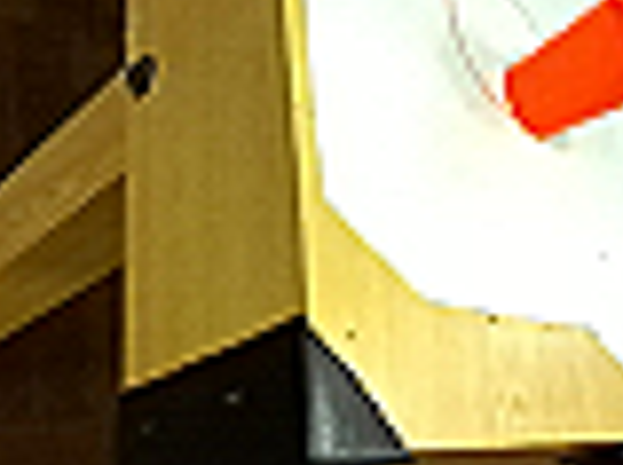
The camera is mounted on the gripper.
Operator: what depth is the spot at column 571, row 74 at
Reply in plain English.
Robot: Approximately 42.5 centimetres.
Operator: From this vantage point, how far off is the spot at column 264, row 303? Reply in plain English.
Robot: 28.8 centimetres, roughly.
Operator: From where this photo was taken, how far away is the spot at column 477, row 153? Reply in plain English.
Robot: Close to 42.0 centimetres.
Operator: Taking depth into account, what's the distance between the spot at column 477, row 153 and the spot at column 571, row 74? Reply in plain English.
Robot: Around 8.0 centimetres.
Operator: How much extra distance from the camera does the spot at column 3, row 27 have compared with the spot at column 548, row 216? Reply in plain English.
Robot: The spot at column 3, row 27 is 71.1 centimetres farther back.
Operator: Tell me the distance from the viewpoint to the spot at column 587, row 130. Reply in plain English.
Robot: Approximately 53.6 centimetres.
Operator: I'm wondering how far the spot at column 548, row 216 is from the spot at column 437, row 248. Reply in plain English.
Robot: Just about 12.6 centimetres.
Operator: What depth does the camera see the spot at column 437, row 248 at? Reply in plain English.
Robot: Estimated at 36.2 centimetres.
